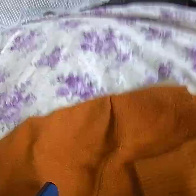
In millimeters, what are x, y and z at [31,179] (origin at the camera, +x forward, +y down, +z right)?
(135, 61, -55)

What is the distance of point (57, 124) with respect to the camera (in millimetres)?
171

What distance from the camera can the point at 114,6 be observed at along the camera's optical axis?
17.62 inches

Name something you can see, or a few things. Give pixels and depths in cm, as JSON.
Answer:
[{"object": "orange knit sweater", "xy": [169, 151], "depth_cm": 13.2}]

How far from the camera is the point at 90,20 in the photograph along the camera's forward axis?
330 millimetres

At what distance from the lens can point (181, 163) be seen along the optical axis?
0.396ft

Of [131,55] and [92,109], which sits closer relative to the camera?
[92,109]

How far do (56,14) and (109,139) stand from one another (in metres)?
0.356

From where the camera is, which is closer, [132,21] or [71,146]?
[71,146]

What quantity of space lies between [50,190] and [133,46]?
22.0 centimetres

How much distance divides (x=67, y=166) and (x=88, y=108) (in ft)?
0.208

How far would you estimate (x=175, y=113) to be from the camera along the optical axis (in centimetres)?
15.8

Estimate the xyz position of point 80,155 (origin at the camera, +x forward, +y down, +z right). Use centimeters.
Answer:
(14.9, 4.6, -1.5)

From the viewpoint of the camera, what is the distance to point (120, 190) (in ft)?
0.387

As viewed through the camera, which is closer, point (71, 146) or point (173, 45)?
point (71, 146)

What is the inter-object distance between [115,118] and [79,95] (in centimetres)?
5.6

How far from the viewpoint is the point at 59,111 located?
7.22 inches

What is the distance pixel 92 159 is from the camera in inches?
5.75
